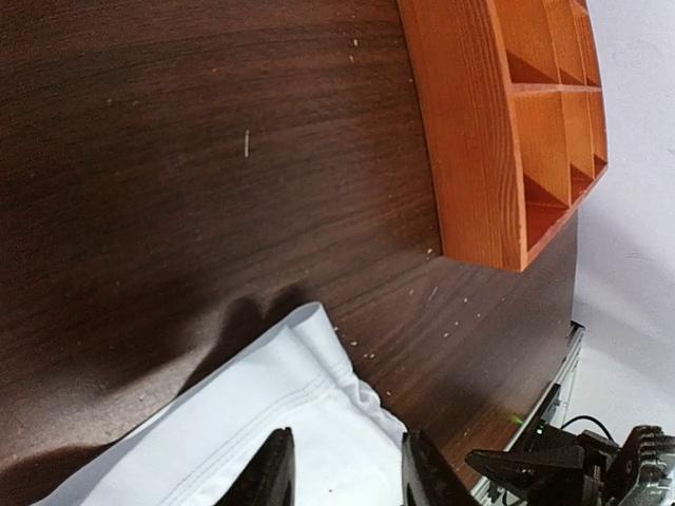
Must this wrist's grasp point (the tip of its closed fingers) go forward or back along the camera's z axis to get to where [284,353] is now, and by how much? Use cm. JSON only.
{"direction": "forward", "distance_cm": 3.2}

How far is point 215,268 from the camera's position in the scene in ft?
0.375

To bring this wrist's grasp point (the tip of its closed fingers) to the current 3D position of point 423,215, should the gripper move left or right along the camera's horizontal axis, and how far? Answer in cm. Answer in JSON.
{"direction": "right", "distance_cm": 3.8}

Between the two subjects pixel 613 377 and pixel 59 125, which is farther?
pixel 613 377

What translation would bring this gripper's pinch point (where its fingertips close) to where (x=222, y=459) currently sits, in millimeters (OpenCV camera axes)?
(-50, 24, 24)

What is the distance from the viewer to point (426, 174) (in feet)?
0.581

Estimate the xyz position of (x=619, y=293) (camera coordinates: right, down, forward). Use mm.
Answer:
(448, 50, 465)

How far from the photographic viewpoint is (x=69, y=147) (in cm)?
7.7

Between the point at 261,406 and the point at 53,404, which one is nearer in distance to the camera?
the point at 53,404

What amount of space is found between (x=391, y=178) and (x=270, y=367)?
0.099 m

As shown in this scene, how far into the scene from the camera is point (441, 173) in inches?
6.86

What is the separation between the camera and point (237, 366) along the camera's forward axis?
0.389 feet

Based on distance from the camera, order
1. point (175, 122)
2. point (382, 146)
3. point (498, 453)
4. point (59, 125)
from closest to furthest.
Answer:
point (59, 125) < point (175, 122) < point (382, 146) < point (498, 453)

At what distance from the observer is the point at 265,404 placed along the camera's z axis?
0.411ft

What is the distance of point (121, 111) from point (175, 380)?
0.295 feet

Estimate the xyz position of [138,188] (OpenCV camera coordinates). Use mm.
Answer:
(-63, -23, 93)

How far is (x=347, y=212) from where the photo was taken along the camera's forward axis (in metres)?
0.148

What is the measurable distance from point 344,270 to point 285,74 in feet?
0.273

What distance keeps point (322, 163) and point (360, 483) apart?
0.162 meters

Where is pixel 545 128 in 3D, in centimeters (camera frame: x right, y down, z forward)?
(13.0, -8.9, 19.6)

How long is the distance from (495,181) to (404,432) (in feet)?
0.458

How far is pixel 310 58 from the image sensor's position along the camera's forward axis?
4.84 inches

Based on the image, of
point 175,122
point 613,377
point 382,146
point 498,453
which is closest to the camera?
point 175,122

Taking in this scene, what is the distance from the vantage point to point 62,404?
83mm

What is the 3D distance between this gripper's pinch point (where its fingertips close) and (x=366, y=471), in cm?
9.5

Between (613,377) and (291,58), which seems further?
(613,377)

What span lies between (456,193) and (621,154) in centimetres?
41.5
